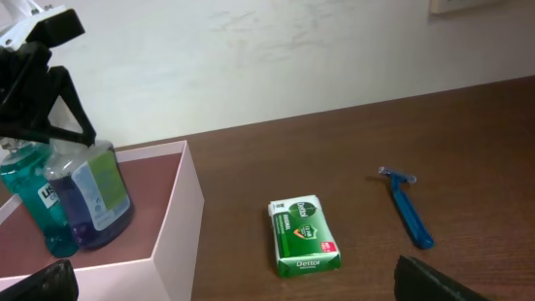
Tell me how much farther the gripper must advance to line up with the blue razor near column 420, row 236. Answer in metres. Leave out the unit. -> 0.169
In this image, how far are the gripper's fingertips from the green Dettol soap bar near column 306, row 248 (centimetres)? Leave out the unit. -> 21.2
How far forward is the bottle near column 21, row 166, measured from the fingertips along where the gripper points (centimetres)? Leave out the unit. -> 21.9
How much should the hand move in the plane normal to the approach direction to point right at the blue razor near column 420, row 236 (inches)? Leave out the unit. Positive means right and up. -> [+7.2, -4.6]
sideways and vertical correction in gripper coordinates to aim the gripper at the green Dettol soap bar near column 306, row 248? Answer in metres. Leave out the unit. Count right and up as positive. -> [+0.071, -0.121]
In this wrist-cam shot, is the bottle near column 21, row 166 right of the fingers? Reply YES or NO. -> NO
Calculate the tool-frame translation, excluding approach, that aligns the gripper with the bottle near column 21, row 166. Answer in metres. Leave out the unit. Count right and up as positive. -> [-0.214, -0.069]
